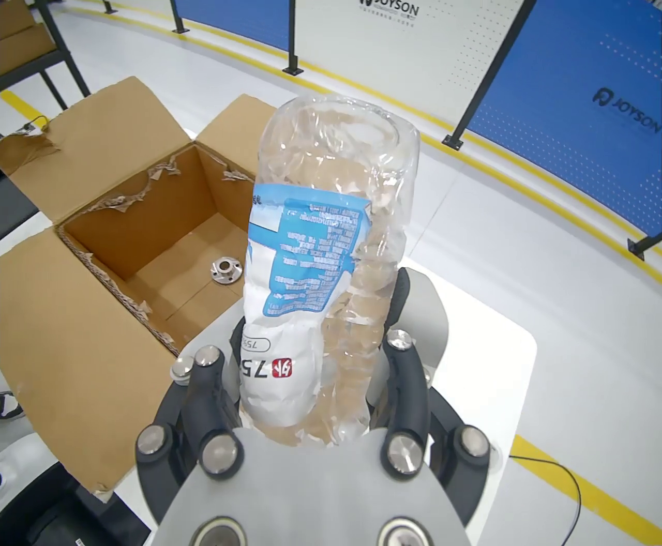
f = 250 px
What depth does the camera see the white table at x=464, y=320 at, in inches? About 18.2 in.
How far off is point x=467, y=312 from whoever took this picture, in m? About 0.470 m.
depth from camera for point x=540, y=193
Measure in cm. About 160.3 cm.
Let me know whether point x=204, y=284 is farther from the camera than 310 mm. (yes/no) Yes.
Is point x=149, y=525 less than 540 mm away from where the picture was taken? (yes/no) Yes.
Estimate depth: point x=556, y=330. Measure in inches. About 44.9 in.
